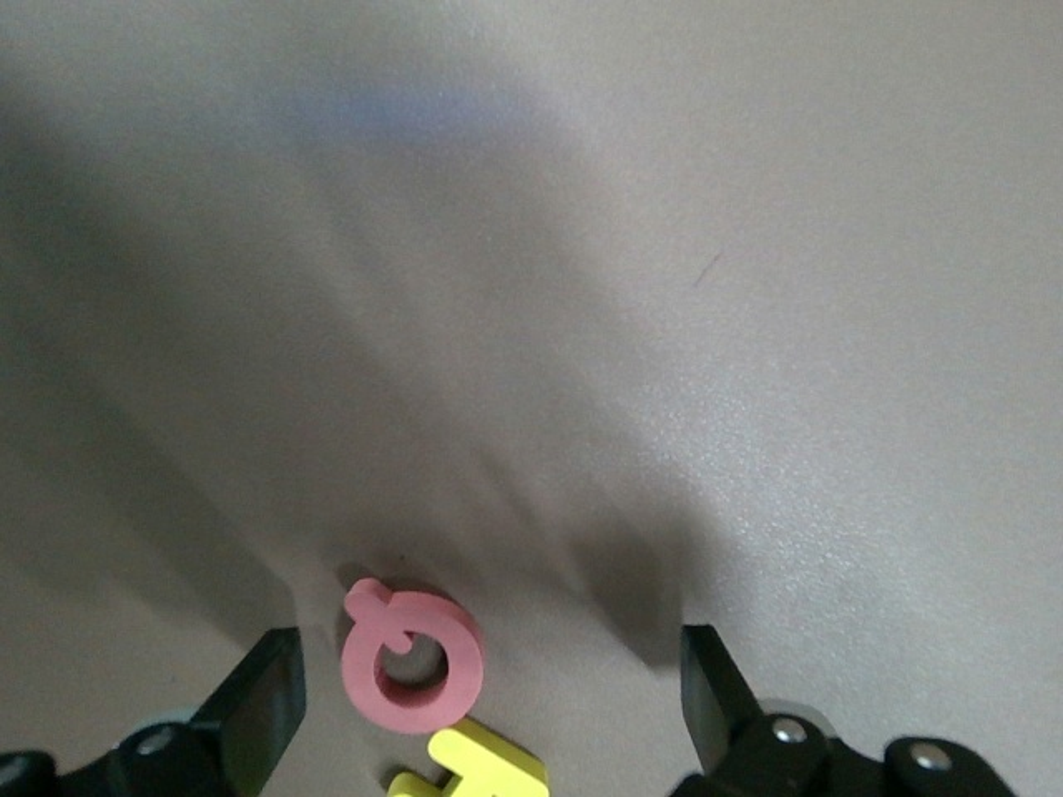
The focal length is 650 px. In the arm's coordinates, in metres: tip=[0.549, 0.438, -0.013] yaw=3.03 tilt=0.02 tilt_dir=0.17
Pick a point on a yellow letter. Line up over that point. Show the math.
Yellow letter: pixel (474, 767)
Where the gripper would land: (492, 635)
Gap right in the picture: about -0.004 m
Gap up in the picture: about -0.026 m
Picture right, in the arm's axes = (cos(yaw), sin(yaw)) = (cos(3.03), sin(3.03)) = (-0.994, 0.111)
Picture up, in the arm's axes = (-sin(yaw), cos(yaw)) = (-0.111, -0.994)
Move = gap right * picture right + gap up * picture up = -0.004 * (-0.994, 0.111) + (-0.026) * (-0.111, -0.994) = (0.007, 0.025) m
Target = tip + move = (0.549, 0.438) + (0.007, 0.025) = (0.556, 0.463) m
Length of the move = sqrt(0.007^2 + 0.025^2) = 0.026 m
Lined up already (within 0.02 m)? 0.026 >= 0.02, so no
